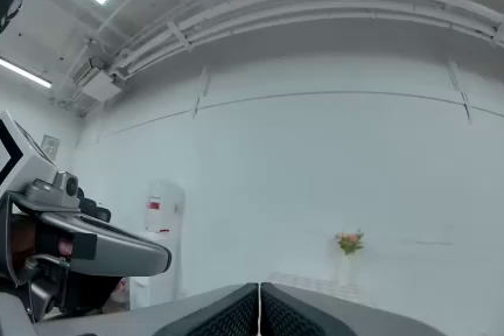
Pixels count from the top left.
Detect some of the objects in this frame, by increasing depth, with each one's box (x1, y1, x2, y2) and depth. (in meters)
1. flower bouquet: [336, 231, 364, 256], 0.908 m
2. white vase: [336, 253, 351, 286], 0.944 m

